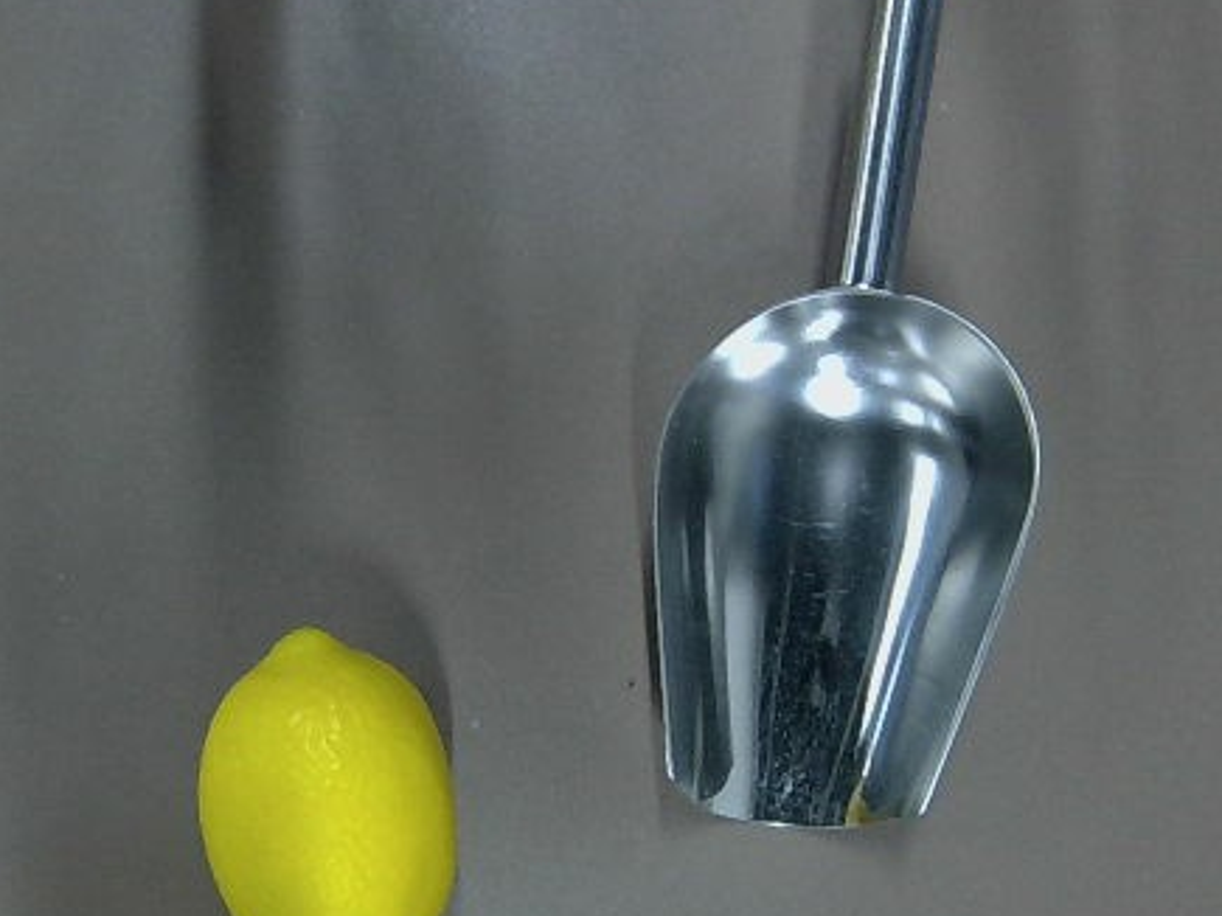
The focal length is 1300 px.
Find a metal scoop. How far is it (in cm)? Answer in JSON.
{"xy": [846, 462], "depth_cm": 33.8}
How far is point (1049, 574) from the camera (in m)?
0.368
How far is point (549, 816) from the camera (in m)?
0.366
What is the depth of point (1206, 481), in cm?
36.8
